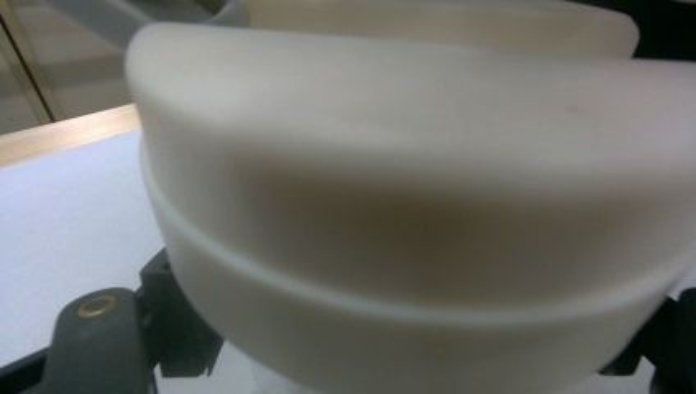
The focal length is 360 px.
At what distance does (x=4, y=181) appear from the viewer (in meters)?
0.201

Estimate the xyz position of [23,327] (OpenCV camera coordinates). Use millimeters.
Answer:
(-122, 49, 134)

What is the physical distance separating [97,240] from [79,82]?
126.6cm

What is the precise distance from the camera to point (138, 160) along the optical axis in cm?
22.4

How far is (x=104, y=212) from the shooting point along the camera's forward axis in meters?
0.186

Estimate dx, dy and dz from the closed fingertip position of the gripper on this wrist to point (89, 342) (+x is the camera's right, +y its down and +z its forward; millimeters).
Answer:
(-50, 15, -58)

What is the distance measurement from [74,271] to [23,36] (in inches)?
48.91

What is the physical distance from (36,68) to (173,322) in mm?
1366

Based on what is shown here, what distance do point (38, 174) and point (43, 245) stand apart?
0.225 ft

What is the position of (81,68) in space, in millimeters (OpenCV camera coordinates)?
(-842, -408, 1114)

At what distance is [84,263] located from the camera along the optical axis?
159 mm

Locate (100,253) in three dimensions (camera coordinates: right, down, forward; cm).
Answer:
(-11.5, 2.6, 16.4)

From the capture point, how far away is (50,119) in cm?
111.2

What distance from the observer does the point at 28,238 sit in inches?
6.62

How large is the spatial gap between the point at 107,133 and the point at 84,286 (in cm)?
19.5

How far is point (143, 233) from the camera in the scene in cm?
17.5

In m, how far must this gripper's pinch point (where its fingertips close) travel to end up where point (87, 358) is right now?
0.080

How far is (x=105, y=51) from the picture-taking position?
3.746ft

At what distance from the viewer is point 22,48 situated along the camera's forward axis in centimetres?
99.9

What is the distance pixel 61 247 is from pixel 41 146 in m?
0.162
